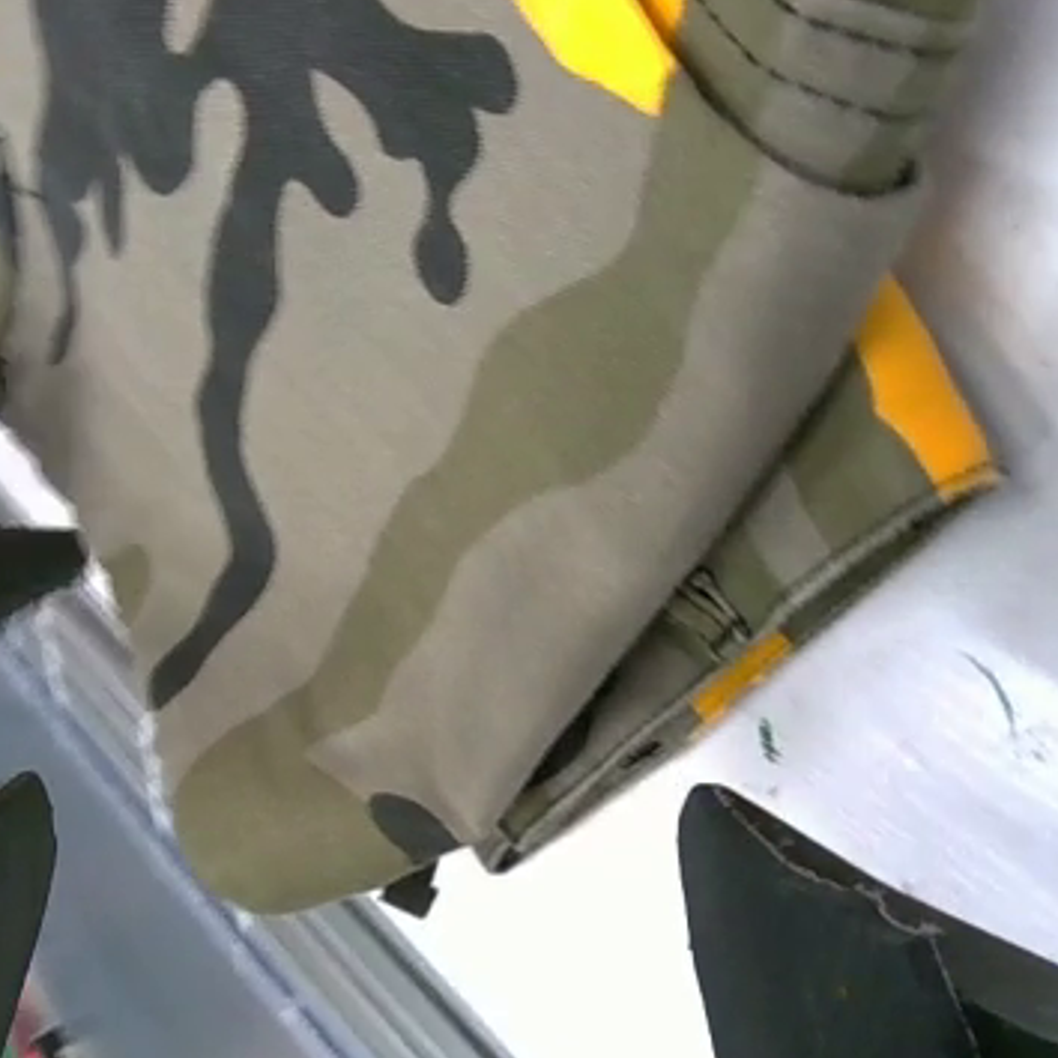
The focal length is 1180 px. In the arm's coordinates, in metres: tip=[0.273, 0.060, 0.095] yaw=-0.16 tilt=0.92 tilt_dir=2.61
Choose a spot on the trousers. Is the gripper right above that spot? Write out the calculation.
Trousers: pixel (443, 393)
Going straight down, the gripper lands at: (672, 653)
Error right in the image ≈ -0.047 m
Error up in the image ≈ 0.030 m
Image right, in the arm's axes = (cos(yaw), sin(yaw)) = (cos(-0.16), sin(-0.16)) = (0.987, -0.159)
Image up, in the arm's axes = (-sin(yaw), cos(yaw)) = (0.159, 0.987)
Move = error right × image right + error up × image up = -0.047 × (0.987, -0.159) + 0.030 × (0.159, 0.987) = (-0.042, 0.037) m
Goal = tip + move = (0.273, 0.060) + (-0.042, 0.037) = (0.231, 0.097) m
Distance to move = √((-0.042)² + 0.037²) = 0.056 m
Lined up (within 0.02 m)? 0.056 ≥ 0.02, so no
